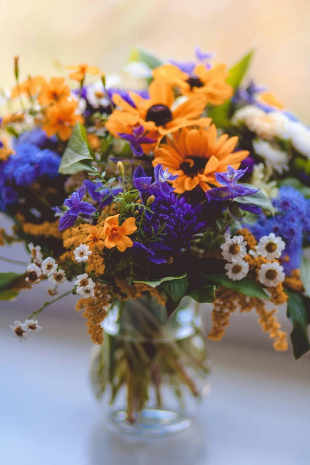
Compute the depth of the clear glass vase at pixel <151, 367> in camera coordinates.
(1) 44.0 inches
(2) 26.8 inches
2
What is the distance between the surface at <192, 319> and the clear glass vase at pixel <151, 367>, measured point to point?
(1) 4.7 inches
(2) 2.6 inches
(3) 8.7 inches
2
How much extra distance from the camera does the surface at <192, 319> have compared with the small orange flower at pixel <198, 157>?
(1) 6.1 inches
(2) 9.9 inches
1
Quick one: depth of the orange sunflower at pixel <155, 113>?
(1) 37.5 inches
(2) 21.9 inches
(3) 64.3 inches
2
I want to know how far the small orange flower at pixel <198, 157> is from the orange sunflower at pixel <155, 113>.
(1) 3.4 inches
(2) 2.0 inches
2
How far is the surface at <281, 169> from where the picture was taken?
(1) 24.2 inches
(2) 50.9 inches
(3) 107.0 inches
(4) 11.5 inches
1
